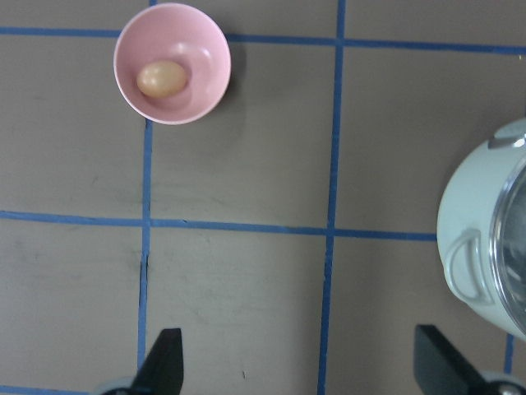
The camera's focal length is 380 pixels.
Prompt: Would pulling the pink bowl at pixel (176,32) to the left bring it closer to the centre of the photo?
Response: no

Prompt: The egg at pixel (161,78) should sit in the middle of the final image. Trimming is not allowed, only adding canvas: which side, left or right?
Response: left

